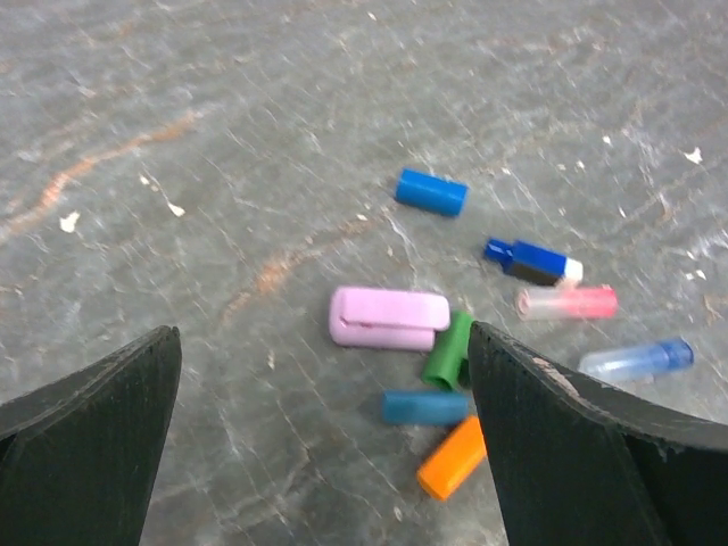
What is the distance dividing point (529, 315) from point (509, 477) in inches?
3.95

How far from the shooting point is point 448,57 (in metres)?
0.290

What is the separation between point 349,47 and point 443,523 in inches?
9.84

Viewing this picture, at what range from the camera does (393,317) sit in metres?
0.187

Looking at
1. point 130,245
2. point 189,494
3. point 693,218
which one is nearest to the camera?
point 189,494

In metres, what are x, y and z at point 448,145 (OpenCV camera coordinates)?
(0.043, -0.066, 0.256)

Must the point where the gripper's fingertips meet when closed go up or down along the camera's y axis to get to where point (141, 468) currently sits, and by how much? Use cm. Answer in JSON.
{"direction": "down", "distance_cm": 2.7}

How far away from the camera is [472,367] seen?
5.82 inches

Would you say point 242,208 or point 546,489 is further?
point 242,208

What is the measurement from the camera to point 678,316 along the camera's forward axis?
0.724ft

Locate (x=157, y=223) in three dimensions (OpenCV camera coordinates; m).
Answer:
(-0.093, -0.022, 0.216)

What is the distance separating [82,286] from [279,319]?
0.084 meters

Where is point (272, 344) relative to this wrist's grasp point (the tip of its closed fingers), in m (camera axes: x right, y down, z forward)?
(-0.025, 0.009, 0.046)

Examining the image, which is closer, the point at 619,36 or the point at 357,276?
the point at 357,276

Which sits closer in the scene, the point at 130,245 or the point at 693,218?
the point at 130,245

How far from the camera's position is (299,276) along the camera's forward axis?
0.691 feet

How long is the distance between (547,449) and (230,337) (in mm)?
131

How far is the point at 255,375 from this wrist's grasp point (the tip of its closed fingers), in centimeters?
5.3

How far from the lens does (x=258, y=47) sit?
0.280 meters

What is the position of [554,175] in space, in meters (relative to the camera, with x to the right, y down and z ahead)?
(0.095, -0.049, 0.254)

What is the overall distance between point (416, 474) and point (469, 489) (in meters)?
0.019

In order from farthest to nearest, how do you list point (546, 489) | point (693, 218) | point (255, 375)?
point (693, 218) > point (255, 375) > point (546, 489)

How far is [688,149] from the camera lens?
0.272 m

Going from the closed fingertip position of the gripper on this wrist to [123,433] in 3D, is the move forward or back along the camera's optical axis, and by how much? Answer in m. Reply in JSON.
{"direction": "back", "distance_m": 0.047}

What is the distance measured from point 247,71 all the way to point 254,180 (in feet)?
0.255

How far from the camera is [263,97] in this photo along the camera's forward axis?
0.260 metres

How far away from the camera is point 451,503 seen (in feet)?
0.570
